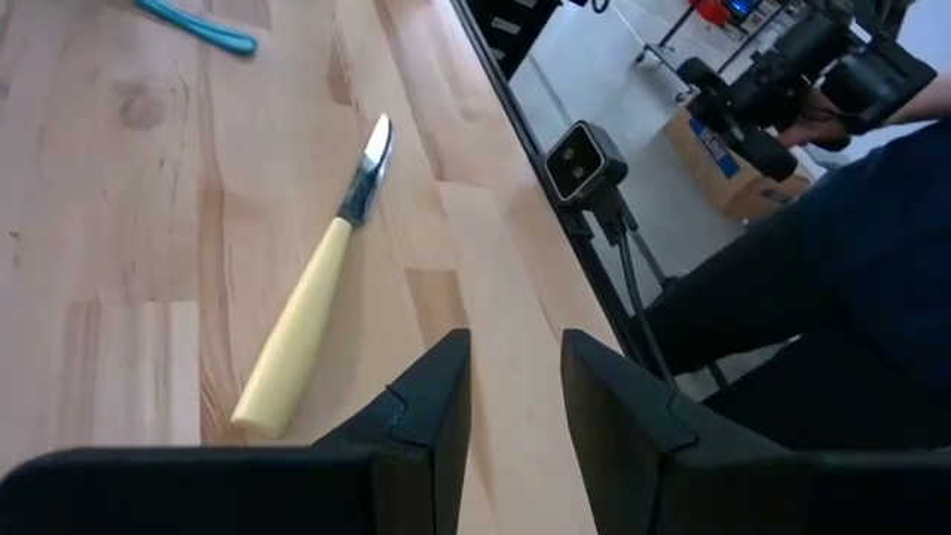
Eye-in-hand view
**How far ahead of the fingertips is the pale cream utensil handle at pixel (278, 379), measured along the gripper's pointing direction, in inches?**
~2.1 in

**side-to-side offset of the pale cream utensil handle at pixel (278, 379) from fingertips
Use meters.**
0.083 m to the left

